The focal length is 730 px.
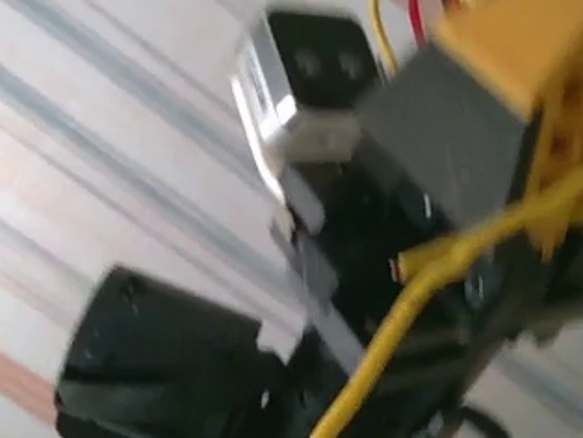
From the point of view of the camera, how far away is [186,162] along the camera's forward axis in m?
0.69

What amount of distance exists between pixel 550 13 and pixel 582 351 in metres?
0.67

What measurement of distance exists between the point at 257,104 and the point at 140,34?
0.47m

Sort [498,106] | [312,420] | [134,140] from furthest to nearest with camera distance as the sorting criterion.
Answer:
[134,140] → [312,420] → [498,106]

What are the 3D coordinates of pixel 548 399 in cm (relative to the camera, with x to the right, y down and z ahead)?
(26.9, 19.0, 75.9)

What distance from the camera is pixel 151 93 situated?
0.68 meters

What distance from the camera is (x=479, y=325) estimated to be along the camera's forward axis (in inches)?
7.00

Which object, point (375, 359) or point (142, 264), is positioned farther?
point (142, 264)

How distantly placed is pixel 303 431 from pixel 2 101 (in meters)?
0.53

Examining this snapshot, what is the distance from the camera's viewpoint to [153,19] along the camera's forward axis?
0.67 meters

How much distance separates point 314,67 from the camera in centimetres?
23.5

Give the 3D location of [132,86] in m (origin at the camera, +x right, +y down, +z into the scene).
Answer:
(-0.146, -0.122, 0.677)

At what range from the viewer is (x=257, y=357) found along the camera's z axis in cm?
24.6

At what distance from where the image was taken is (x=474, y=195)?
0.549 feet

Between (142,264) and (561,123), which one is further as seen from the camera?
(142,264)

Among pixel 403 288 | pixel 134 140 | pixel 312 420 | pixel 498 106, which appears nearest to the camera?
pixel 498 106

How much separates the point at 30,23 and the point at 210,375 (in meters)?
0.52

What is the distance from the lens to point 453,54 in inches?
6.66

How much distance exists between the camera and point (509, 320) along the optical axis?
18.2cm

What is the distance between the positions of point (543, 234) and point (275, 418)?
0.404 ft

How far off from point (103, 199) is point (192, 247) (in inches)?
3.72

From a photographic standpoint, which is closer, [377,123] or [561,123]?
[561,123]

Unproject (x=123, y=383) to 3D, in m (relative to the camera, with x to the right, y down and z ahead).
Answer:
(-0.055, 0.054, 0.236)
